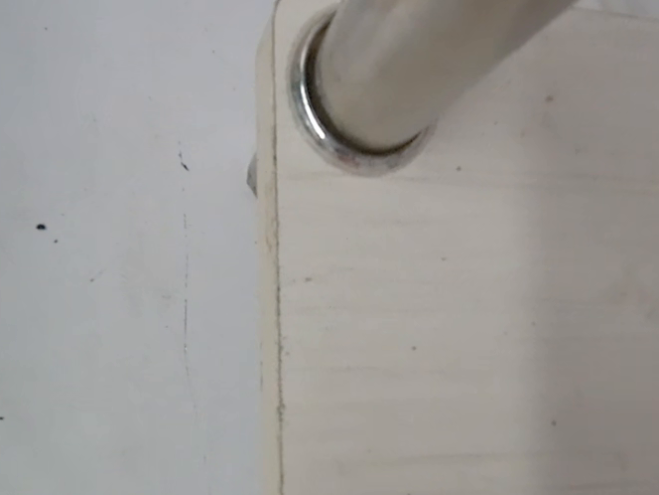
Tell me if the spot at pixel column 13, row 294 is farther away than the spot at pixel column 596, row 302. Yes
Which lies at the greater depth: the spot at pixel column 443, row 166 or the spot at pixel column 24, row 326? The spot at pixel column 24, row 326
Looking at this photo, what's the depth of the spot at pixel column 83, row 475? Around 6.7 inches
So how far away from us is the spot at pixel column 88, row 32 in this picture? Around 7.4 inches
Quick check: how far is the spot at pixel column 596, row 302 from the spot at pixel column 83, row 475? Around 5.2 inches
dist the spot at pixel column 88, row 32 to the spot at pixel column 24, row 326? Around 3.0 inches
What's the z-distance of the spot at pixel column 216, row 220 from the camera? Around 7.5 inches
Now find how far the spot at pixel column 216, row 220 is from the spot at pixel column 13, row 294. Around 2.2 inches
